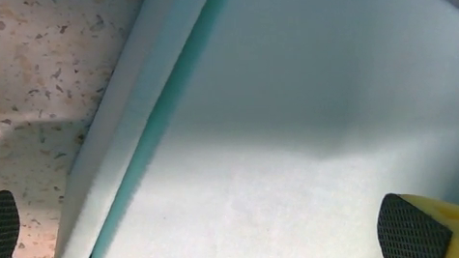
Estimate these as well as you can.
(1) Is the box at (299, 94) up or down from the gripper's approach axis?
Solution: up
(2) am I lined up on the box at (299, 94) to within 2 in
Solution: yes
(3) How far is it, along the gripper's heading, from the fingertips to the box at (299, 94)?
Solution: about 12 mm
